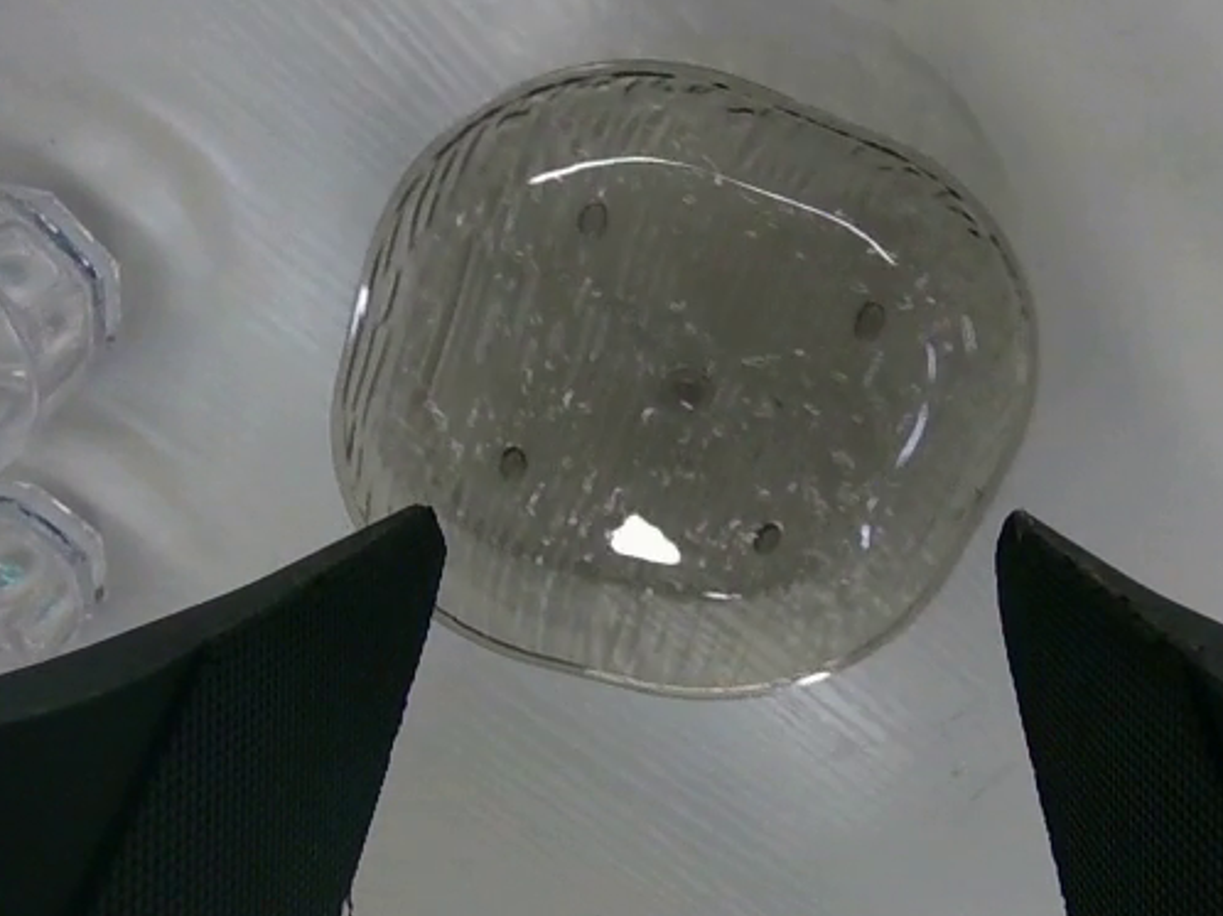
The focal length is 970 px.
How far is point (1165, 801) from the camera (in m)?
0.086
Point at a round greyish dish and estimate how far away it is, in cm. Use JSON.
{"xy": [688, 347], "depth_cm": 22.1}
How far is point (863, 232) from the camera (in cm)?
21.2
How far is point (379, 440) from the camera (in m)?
0.226
